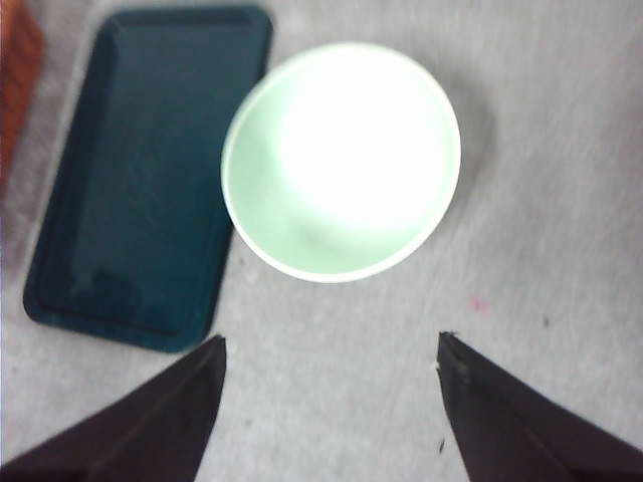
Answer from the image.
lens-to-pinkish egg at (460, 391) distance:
Not in this picture
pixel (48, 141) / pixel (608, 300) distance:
43 cm
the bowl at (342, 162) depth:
31 cm
